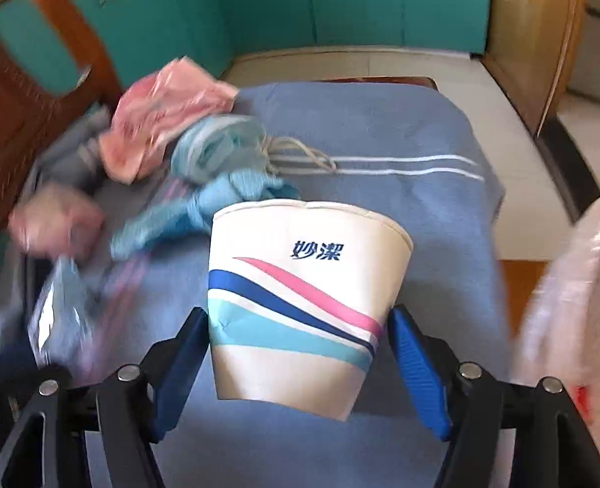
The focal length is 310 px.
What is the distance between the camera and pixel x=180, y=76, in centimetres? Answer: 25 cm
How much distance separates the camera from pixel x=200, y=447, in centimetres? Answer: 13 cm
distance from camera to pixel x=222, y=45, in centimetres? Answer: 120 cm
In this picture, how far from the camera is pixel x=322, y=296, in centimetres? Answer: 10 cm
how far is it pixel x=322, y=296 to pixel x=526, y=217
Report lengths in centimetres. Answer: 82 cm
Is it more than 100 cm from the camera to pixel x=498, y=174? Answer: No
